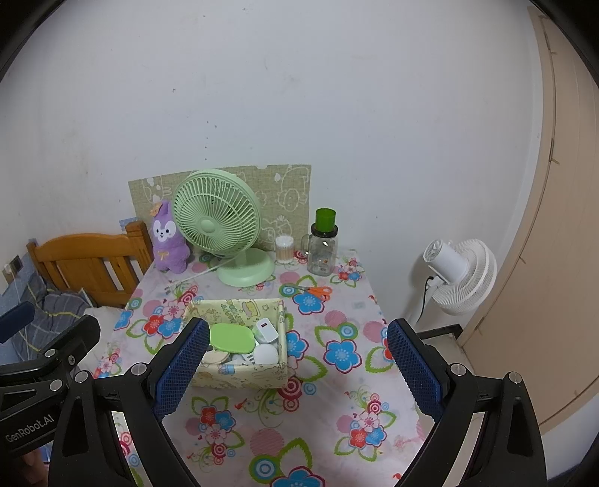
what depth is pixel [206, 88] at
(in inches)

Approx. 18.2 inches.

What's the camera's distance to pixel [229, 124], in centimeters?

Approx. 53.4 centimeters.

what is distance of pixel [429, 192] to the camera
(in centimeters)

Approx. 68.6 centimeters.

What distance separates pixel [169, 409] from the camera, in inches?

Approx. 2.5 inches.

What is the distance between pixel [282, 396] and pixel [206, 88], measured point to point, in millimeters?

Approx. 750 millimeters.

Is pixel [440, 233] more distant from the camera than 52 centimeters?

Yes.

